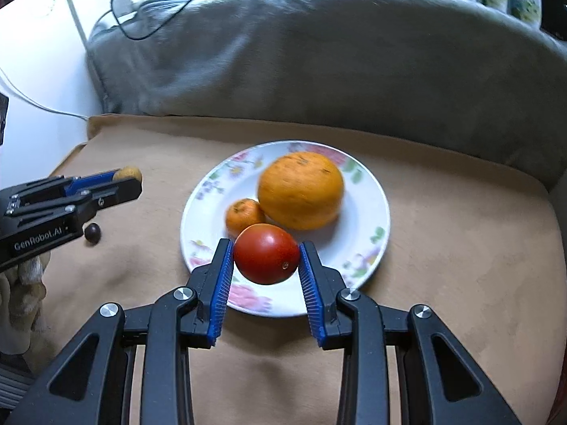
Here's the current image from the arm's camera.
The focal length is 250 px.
The large orange at (x=300, y=193) — depth, in centimeters? Answer in a sentence. Along the camera's viewing axis, the large orange at (x=300, y=193) is 18.0 centimetres out.
The red tomato at (x=266, y=252) — how wide is it in reality, in centimeters? Tell me briefly. The width of the red tomato at (x=266, y=252) is 3.1 centimetres.
How far away does the floral plate at (x=351, y=245) sit from the point where this was shot, in centimeters? Answer in a sentence. The floral plate at (x=351, y=245) has a depth from the camera of 18.7 centimetres.
The large orange at (x=300, y=193): how wide, in centimeters? Answer in a sentence. Side to side, the width of the large orange at (x=300, y=193) is about 6.8 centimetres.
Compute the depth of the red tomato at (x=266, y=252) in camera coordinates. Report lengths in centimeters. Answer in a sentence. By my estimate, the red tomato at (x=266, y=252) is 10.7 centimetres from the camera.
